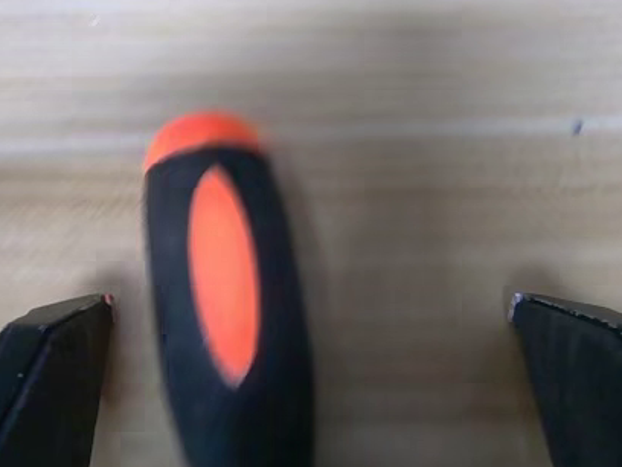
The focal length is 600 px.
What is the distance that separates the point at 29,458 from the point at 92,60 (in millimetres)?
90

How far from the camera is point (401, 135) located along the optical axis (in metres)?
0.12

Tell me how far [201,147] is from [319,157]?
0.03 metres

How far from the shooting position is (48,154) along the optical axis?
0.12m

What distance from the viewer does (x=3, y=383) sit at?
2.58 inches

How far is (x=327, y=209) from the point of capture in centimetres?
11.7

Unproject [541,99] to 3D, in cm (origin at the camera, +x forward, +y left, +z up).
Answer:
(13.0, -4.8, 2.8)

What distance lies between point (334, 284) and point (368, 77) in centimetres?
4.8

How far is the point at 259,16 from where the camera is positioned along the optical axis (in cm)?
13.6

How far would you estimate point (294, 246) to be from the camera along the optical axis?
113 millimetres

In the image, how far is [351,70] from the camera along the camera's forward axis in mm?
131

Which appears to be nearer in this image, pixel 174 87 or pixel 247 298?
pixel 247 298

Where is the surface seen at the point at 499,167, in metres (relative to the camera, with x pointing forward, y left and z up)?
(0.123, -0.037, 0.013)

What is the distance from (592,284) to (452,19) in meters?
0.07

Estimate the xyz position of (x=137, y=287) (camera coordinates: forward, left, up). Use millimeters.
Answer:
(109, 32, -10)

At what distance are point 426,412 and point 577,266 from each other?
0.136 feet

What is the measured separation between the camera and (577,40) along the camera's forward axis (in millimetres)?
136

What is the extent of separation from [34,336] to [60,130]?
0.198 ft

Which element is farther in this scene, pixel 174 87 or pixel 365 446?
pixel 174 87

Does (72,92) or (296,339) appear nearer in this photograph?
(296,339)

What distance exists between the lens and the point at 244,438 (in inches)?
3.31
